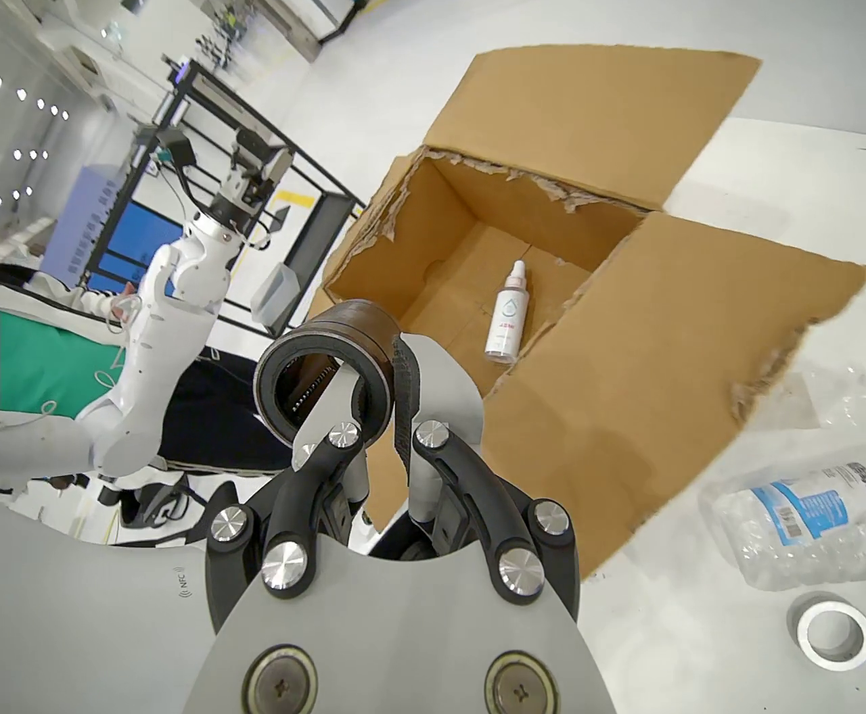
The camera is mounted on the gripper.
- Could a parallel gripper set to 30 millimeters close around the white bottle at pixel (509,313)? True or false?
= False
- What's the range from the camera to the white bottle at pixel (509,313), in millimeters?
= 406
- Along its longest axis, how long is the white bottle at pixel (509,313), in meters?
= 0.141
